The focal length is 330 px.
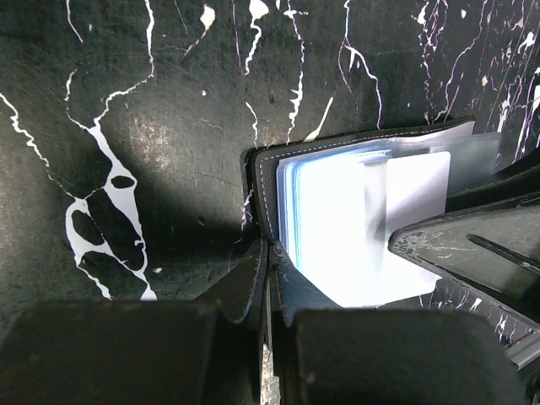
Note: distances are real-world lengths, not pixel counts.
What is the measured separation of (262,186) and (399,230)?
0.072 m

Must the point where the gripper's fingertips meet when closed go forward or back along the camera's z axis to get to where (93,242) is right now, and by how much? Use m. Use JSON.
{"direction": "back", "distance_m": 0.034}

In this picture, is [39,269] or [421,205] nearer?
[39,269]

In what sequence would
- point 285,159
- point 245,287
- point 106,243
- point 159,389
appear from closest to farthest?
point 159,389
point 245,287
point 106,243
point 285,159

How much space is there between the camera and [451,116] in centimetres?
20.3

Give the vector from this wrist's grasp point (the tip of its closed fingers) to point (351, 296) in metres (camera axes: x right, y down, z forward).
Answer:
(0.044, 0.029, 0.023)

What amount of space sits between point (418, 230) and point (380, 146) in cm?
4.6

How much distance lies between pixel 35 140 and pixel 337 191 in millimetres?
116

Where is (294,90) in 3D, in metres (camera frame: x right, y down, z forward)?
(0.010, -0.049, 0.141)

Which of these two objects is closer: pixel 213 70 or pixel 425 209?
pixel 213 70

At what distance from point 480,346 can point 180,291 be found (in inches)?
4.82

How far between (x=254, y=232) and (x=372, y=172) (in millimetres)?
63

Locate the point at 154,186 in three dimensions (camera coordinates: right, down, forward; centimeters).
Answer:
(-4.3, -0.7, 12.1)

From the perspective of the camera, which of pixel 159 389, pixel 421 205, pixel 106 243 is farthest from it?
pixel 421 205

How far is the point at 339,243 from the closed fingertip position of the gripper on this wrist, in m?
0.036

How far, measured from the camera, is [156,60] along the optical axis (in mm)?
111

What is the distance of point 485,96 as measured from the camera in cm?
21.7

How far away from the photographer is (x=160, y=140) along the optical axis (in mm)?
118

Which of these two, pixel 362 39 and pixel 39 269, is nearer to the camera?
pixel 39 269

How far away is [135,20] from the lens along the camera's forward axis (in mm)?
105

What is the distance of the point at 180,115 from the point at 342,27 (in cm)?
8.4

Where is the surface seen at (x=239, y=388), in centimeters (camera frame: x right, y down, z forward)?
(-0.6, 3.3, 5.9)

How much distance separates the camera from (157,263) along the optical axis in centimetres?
12.9

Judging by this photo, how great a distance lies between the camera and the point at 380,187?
16.0cm

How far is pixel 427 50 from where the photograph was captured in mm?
178

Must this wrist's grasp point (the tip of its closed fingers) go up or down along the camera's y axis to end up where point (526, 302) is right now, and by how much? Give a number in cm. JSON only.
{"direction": "down", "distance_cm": 2.7}

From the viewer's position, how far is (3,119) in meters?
0.094
